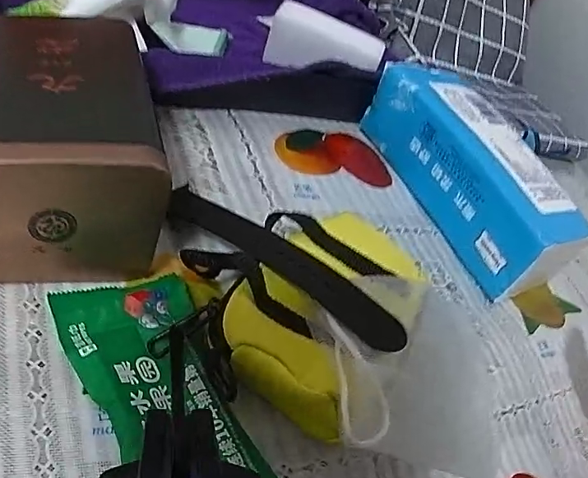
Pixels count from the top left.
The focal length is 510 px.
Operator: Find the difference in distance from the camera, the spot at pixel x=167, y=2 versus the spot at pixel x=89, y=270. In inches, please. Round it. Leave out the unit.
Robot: 5
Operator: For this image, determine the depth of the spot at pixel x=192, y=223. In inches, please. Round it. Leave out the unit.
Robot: 9
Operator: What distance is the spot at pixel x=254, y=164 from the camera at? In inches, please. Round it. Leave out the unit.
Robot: 11
